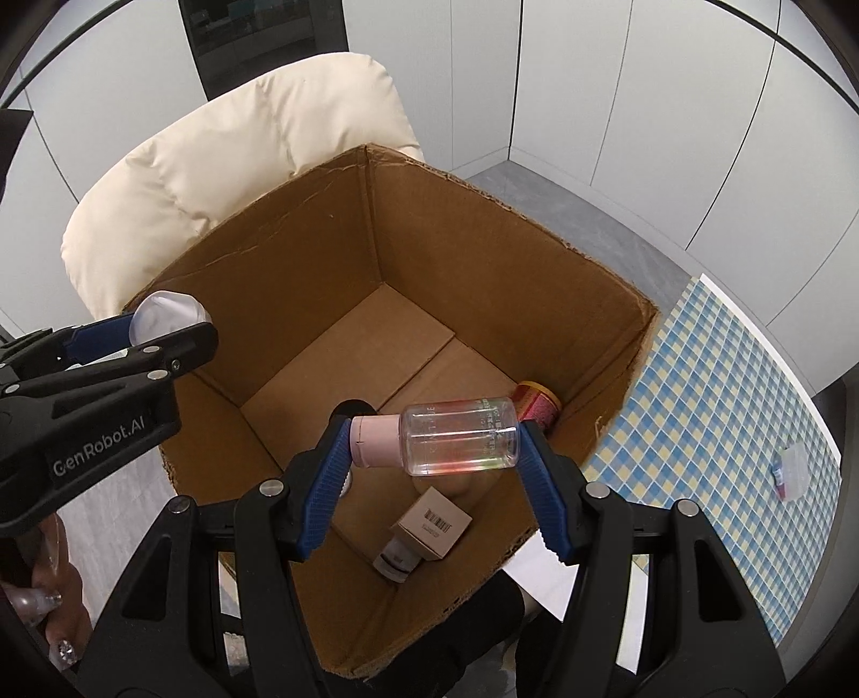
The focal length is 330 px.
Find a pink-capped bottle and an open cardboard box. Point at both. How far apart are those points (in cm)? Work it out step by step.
Pink-capped bottle: at (446, 438), depth ≈ 10.8 cm
Open cardboard box: at (483, 258), depth ≈ 27.6 cm
Difference in the image plane ≈ 11.0 cm
Depth difference = 27.6 − 10.8 = 16.8 cm
Straight-line distance = √(difference in the image plane² + depth difference²) = √(11.0² + 16.8²) = 20.1 cm
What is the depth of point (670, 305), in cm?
92.1
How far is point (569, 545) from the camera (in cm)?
5.9
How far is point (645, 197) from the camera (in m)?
0.96
